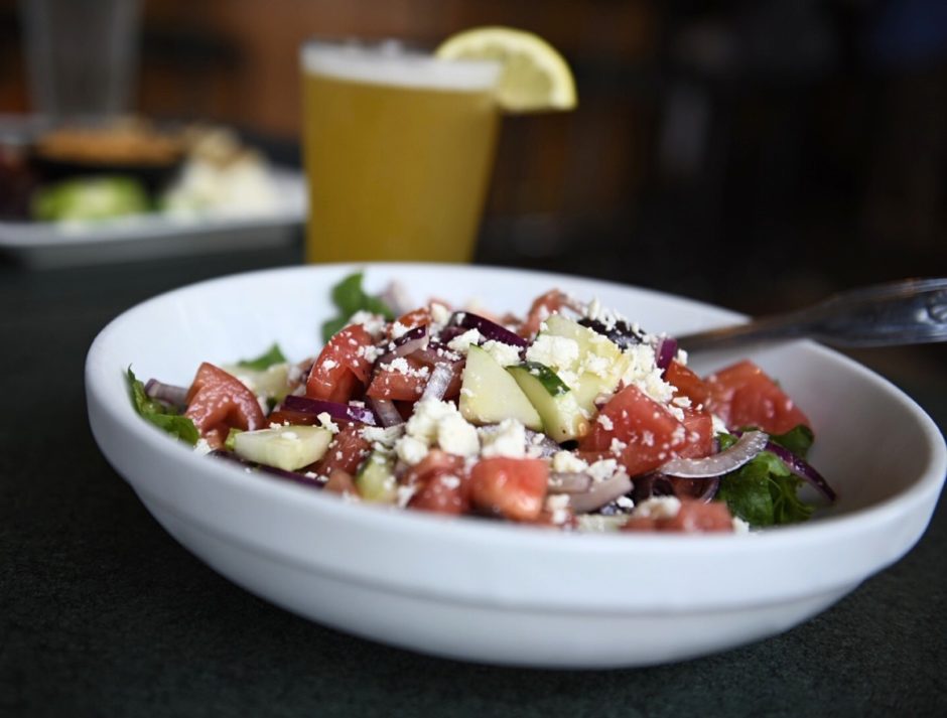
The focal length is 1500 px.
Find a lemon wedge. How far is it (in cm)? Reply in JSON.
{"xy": [519, 67], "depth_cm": 61.9}
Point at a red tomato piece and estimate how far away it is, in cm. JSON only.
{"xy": [636, 432], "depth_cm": 39.1}
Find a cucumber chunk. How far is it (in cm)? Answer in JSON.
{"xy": [283, 446], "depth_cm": 38.2}
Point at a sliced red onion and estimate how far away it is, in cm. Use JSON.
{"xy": [269, 469], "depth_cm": 38.6}
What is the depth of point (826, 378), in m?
0.472
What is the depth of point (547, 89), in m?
0.608
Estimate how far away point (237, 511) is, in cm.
31.6
